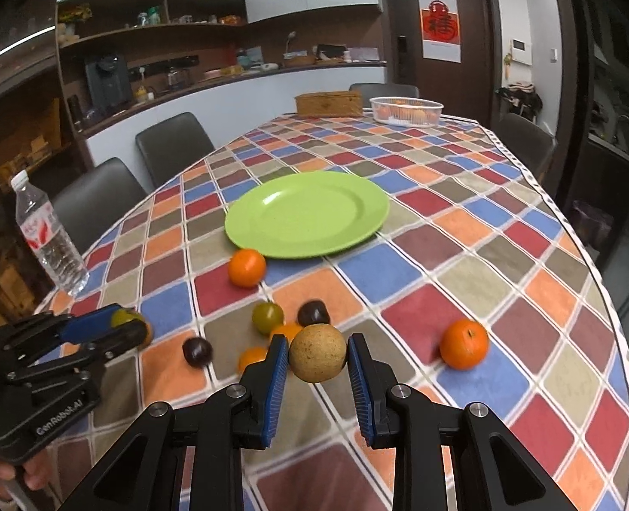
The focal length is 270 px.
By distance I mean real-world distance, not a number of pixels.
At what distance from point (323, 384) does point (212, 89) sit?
1646 millimetres

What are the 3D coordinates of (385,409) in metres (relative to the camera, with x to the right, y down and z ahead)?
(0.021, 0.044, 0.065)

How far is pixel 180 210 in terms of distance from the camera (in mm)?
453

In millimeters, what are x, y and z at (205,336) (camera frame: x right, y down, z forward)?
(-104, 76, 230)

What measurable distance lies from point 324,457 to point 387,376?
11.3 cm

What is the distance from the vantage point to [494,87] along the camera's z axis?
151.0cm

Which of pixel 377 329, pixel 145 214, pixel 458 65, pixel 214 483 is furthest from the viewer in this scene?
pixel 458 65

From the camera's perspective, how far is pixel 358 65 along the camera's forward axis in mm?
1588

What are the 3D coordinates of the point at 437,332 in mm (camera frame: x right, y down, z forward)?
(107, 66, 206)

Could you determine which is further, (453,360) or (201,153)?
(201,153)

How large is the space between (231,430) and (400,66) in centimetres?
258.4

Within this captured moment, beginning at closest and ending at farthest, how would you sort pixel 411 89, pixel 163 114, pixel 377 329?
pixel 377 329 → pixel 163 114 → pixel 411 89

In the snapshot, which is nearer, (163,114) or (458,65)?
(163,114)

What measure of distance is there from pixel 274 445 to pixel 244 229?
258 millimetres

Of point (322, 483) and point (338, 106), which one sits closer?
point (322, 483)

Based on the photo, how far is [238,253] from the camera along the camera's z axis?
0.265m

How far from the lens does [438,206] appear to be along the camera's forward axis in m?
0.360

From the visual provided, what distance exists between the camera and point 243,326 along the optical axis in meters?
0.235

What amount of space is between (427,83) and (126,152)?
231.5 centimetres

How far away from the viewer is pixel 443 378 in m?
0.173

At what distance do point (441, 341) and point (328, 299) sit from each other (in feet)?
0.366

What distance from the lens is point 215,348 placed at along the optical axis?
0.716ft

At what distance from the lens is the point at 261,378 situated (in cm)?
8.0
